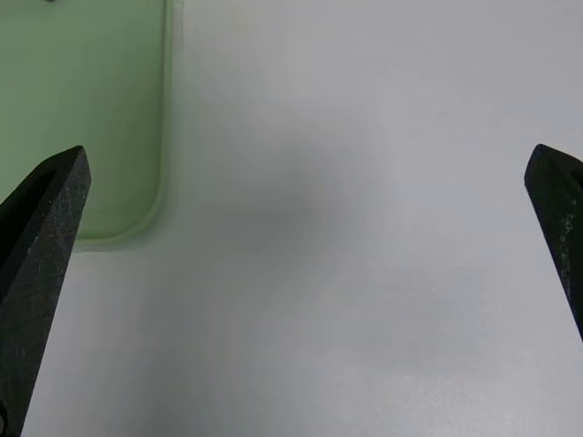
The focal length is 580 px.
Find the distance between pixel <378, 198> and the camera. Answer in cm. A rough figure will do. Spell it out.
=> thirty centimetres
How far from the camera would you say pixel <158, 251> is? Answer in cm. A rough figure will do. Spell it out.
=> thirty centimetres
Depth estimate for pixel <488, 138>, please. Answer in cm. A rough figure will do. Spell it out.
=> thirty centimetres
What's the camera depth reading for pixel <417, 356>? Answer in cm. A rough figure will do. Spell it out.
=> twenty-nine centimetres
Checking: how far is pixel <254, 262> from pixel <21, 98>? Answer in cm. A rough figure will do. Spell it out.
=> sixteen centimetres
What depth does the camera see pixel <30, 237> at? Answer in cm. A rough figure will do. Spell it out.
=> nine centimetres
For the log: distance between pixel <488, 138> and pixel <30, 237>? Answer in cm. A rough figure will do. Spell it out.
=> twenty-six centimetres
